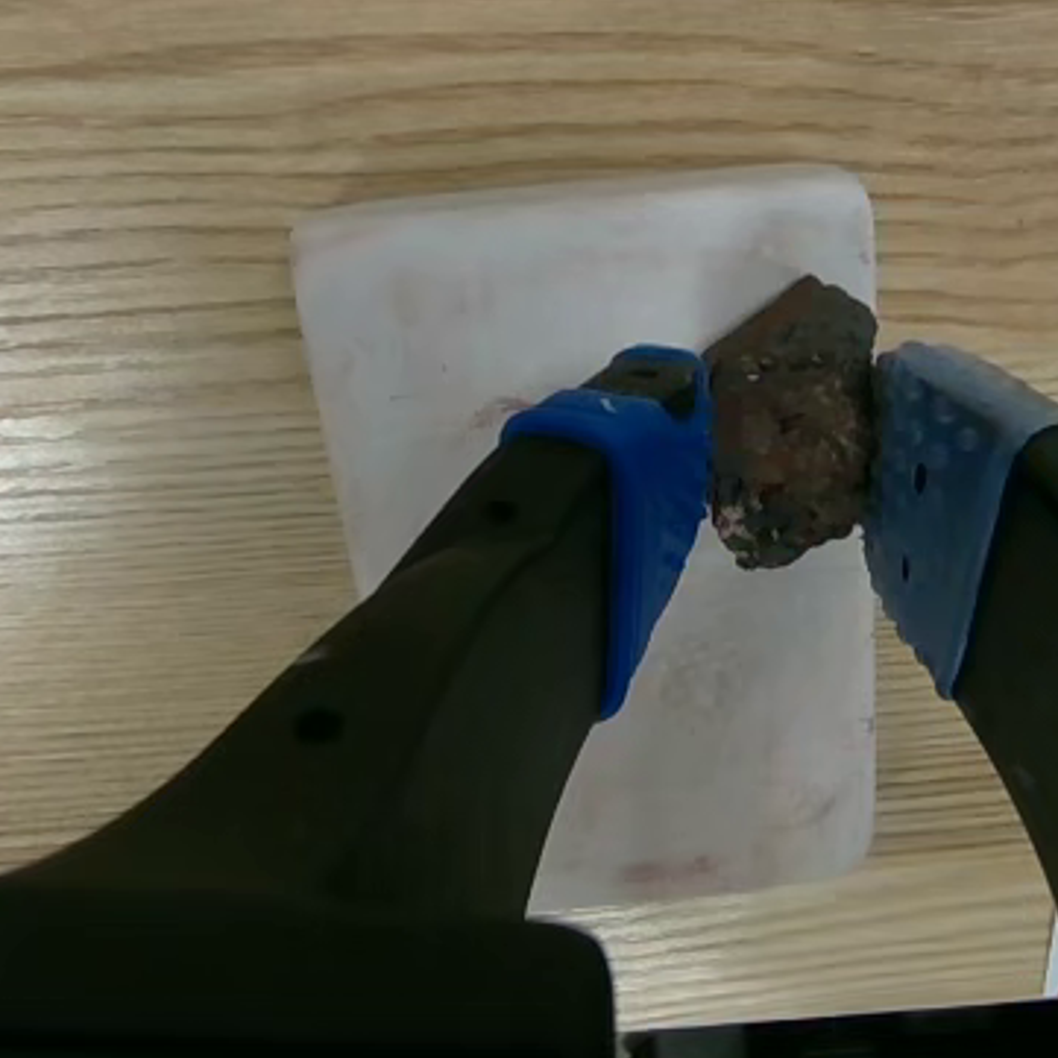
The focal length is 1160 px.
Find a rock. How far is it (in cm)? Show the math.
Position in the image: (795, 405)
Endpoints: (716, 423), (871, 423)
Apparent span = 871 - 716 = 155 px
True span: about 1.9 cm
Distance = focal length * true span / apparent span = 1160 * 1.9 / 155 = 14.2 cm
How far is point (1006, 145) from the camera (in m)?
0.131
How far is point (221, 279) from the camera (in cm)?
13.5
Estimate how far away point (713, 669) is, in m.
0.144
